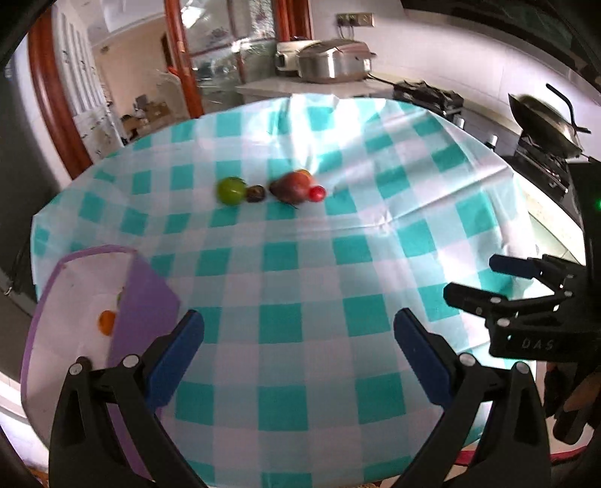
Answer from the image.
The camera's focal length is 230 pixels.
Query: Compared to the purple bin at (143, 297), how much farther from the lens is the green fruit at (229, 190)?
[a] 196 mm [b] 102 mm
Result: a
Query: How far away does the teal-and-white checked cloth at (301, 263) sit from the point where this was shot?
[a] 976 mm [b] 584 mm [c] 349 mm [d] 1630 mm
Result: c
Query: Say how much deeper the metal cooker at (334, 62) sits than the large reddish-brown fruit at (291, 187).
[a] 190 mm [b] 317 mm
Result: b
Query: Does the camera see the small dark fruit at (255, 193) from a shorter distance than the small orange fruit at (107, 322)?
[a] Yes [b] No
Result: b
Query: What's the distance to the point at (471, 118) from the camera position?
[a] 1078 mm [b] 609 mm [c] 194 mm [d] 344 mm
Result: b
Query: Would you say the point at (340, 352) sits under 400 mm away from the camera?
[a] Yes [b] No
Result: a
